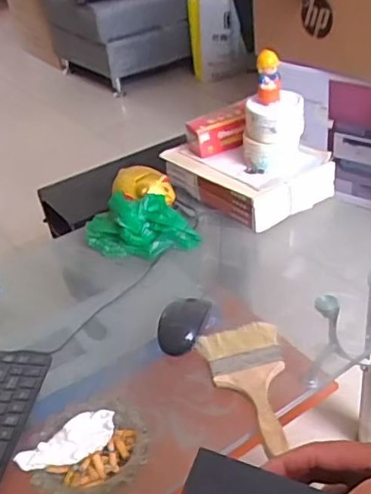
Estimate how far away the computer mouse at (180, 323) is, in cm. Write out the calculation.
Edge pixels: (181, 298), (181, 355)
Actual size ≈ 7.8 cm
Apparent size = 355 − 298 = 57 px
Focal length ≈ 560 px
Distance from the camera = focal length × actual size ÷ apparent size = 560 × 7.8 ÷ 57 = 76.6 cm
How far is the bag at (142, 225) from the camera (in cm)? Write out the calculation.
Edge pixels: (85, 233), (200, 237)
Actual size ≈ 19.1 cm
Apparent size = √((200 − 85)² + (237 − 233)²) = 115 px
Distance from the camera = focal length × actual size ÷ apparent size = 560 × 19.1 ÷ 115 = 93.0 cm
